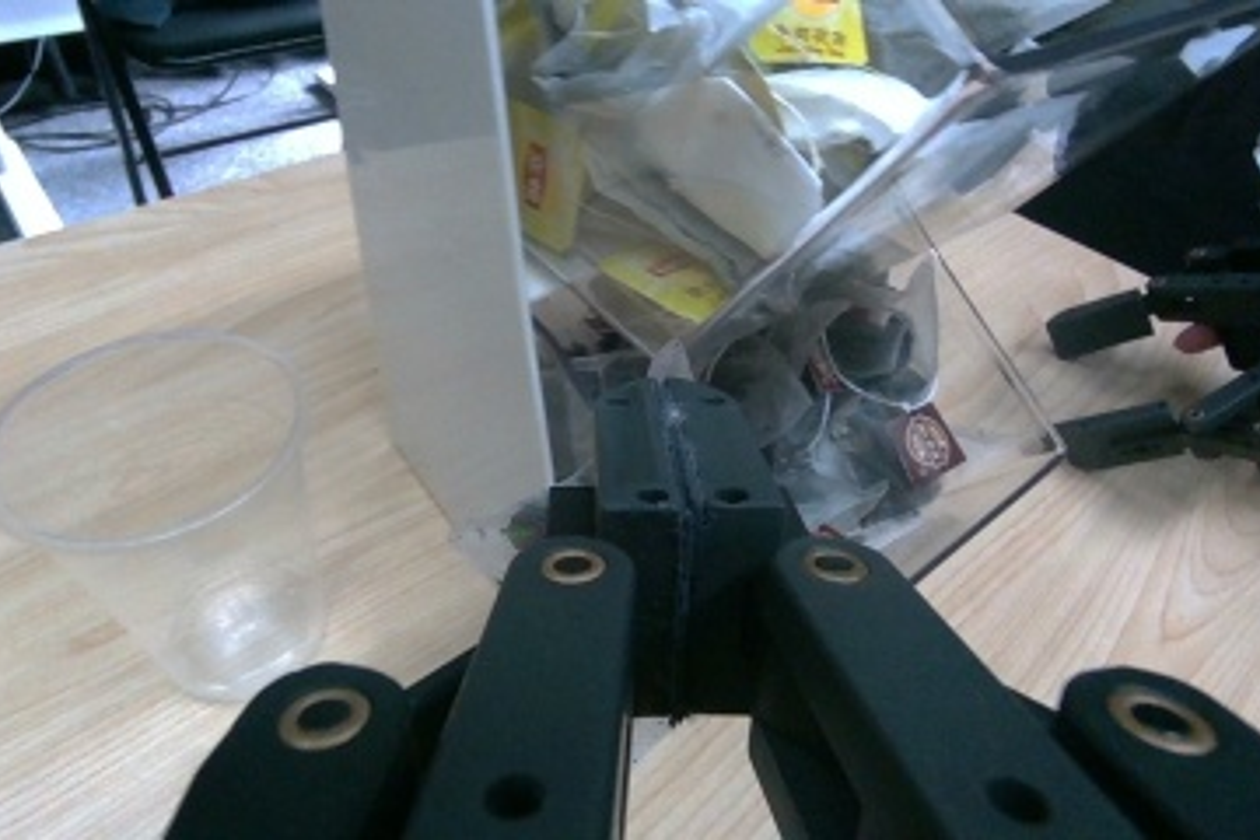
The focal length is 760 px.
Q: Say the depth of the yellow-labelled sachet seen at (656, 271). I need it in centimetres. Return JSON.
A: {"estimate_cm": 16.4}
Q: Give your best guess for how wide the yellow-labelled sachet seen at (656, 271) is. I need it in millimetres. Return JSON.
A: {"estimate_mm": 12}
